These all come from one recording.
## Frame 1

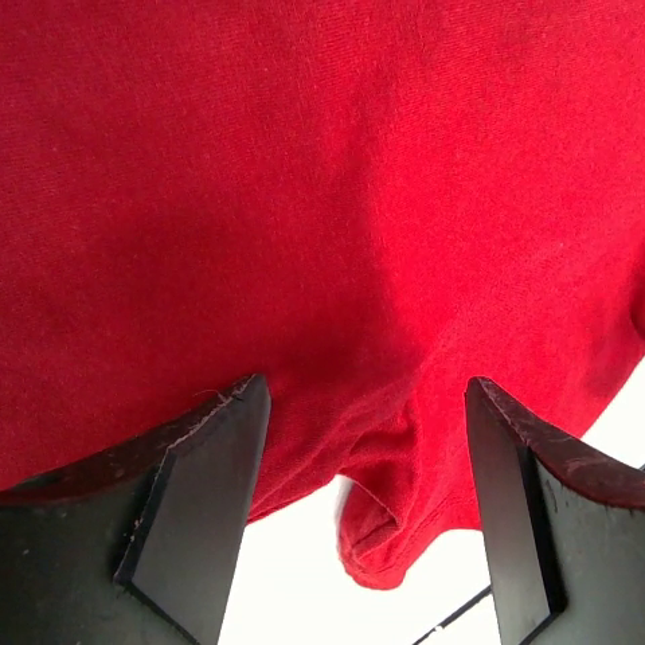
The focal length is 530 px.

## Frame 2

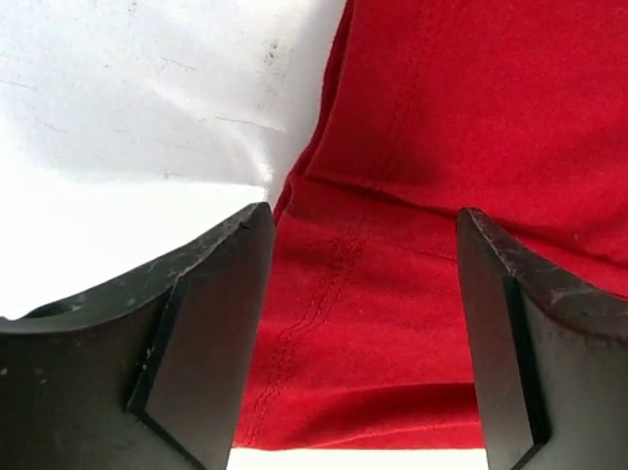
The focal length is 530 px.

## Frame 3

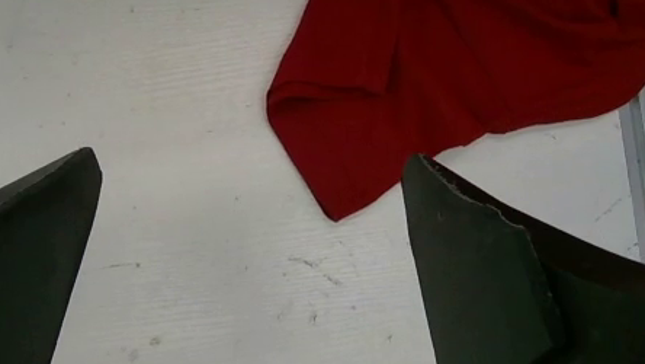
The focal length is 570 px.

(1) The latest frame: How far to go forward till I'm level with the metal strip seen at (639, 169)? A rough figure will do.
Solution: Approximately 135 millimeters.
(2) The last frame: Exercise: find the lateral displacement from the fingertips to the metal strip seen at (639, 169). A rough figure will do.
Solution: Best guess: 263 millimeters right.
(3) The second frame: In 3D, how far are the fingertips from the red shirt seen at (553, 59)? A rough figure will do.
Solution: Approximately 74 millimeters.
